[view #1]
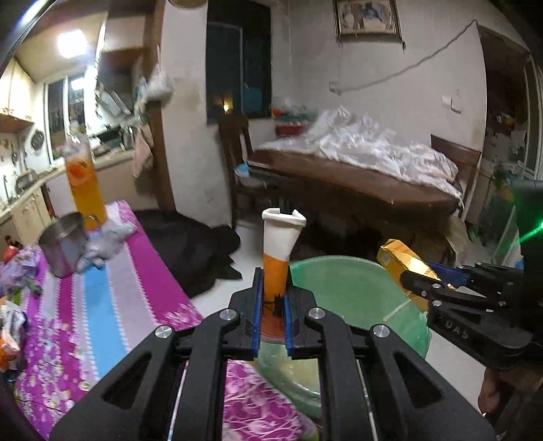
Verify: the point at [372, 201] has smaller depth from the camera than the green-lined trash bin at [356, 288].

No.

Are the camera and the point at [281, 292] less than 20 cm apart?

Yes.

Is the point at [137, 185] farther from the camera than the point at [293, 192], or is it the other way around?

The point at [137, 185].

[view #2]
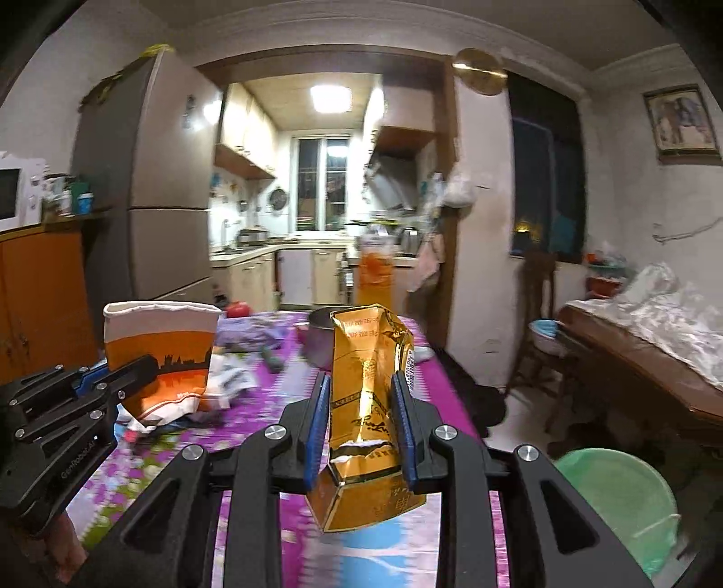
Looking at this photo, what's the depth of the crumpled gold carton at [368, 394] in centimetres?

10.9 cm.

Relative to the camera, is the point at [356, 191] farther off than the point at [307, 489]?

Yes.

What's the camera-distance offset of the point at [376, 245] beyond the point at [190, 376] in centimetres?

43.8 cm.

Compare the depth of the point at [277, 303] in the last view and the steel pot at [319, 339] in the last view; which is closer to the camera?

The steel pot at [319, 339] in the last view.

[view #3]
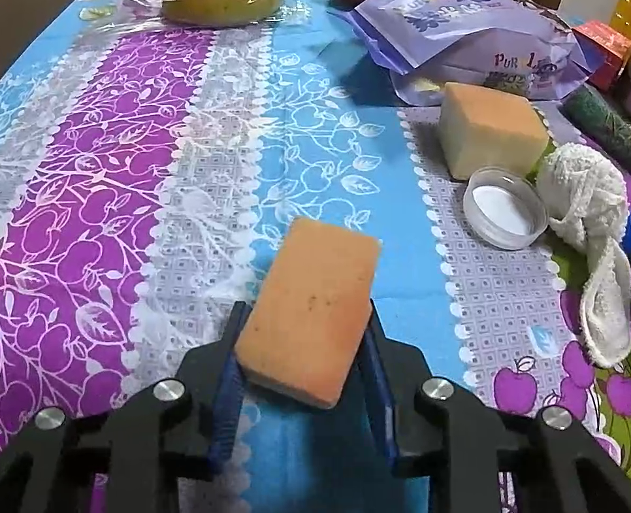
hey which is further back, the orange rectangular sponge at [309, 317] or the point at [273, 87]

The point at [273, 87].

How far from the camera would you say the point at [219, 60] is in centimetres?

22.6 cm.

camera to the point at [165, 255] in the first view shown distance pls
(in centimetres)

112.4 cm.

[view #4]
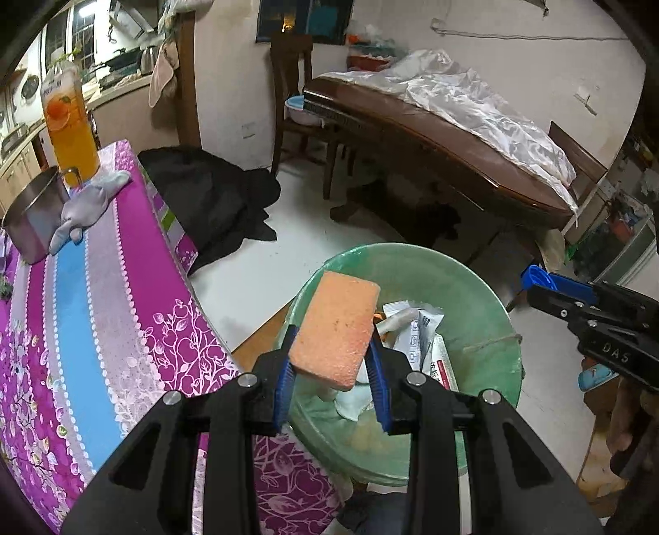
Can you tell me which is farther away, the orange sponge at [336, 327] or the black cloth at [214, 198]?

The black cloth.

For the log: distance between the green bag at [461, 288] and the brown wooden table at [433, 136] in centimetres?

39.7 cm.

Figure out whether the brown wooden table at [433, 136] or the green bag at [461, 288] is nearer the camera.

The green bag.

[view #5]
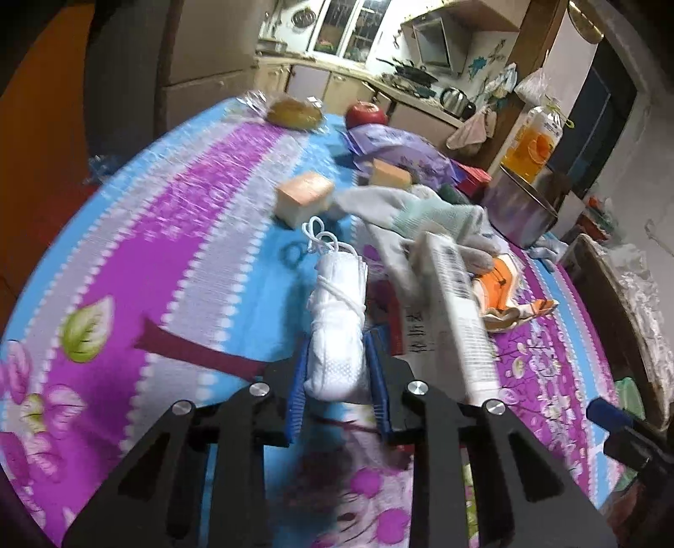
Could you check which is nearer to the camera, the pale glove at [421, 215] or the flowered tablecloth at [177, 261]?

The flowered tablecloth.

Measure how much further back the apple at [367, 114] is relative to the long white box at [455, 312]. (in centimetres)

27.0 cm.

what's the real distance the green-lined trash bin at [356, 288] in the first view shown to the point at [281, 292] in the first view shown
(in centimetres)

29.7 cm.

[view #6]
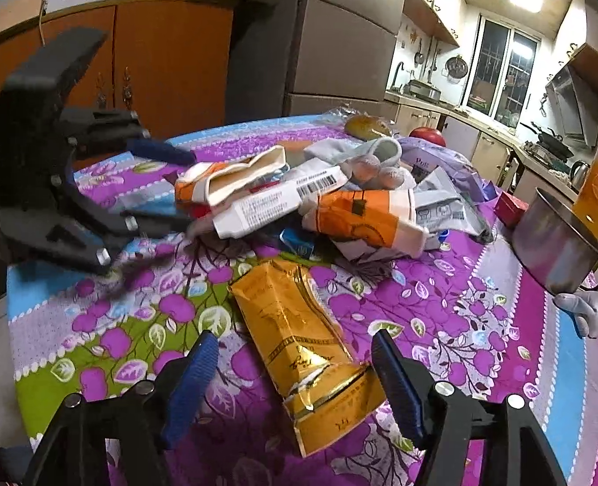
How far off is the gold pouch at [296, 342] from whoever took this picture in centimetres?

11.3 cm.

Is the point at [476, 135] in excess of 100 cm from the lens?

Yes.

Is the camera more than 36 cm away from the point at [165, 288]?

No.

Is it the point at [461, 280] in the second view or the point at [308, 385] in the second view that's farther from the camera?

The point at [461, 280] in the second view.

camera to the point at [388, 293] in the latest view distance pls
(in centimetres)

19.3 cm.

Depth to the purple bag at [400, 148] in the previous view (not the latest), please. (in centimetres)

30.7 cm.

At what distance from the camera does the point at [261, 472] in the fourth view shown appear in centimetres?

13.2 cm.

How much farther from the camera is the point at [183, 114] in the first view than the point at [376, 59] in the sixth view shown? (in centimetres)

30.8 cm.

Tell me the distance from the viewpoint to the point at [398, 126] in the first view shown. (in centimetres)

130.3 cm.

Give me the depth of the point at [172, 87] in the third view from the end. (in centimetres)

81.7 cm.

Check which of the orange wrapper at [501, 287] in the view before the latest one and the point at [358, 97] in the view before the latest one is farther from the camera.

The point at [358, 97] in the view before the latest one.

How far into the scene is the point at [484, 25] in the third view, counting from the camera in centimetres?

18.3 cm.

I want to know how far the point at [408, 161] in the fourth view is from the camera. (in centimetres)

53.5 cm.

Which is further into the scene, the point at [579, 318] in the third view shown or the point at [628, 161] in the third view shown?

The point at [628, 161] in the third view shown.

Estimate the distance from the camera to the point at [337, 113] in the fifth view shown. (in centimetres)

243.1 cm.

